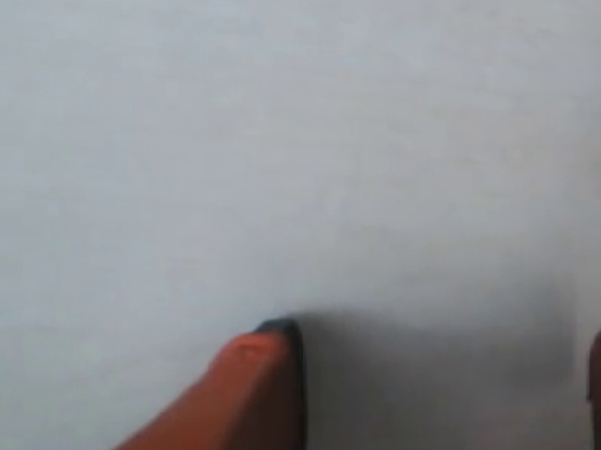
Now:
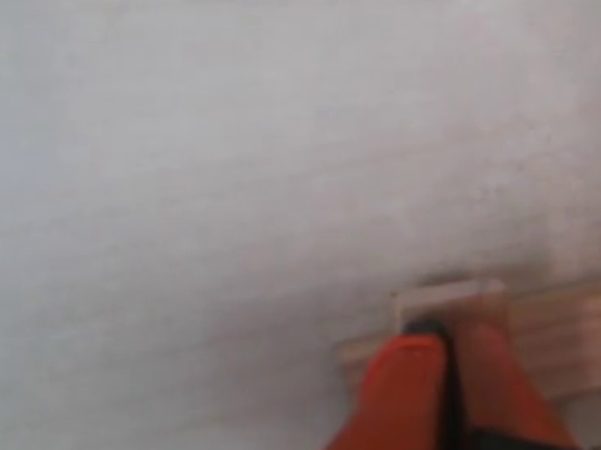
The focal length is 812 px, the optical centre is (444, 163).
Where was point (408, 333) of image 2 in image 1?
on the gripper
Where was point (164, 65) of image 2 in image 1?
out of view
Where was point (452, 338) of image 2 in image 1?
on the gripper
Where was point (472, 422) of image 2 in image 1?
on the gripper
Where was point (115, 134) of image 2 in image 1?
out of view
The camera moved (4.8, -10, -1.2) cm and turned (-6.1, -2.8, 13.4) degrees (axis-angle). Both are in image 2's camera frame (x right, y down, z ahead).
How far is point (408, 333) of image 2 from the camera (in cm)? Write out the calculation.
Same point in image 1: it moves with the camera, so can't triangulate
Depth ≈ 11.1 cm
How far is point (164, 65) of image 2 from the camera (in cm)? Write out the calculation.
Same point in image 1: out of view, so can't triangulate
Depth ≈ 12.0 cm
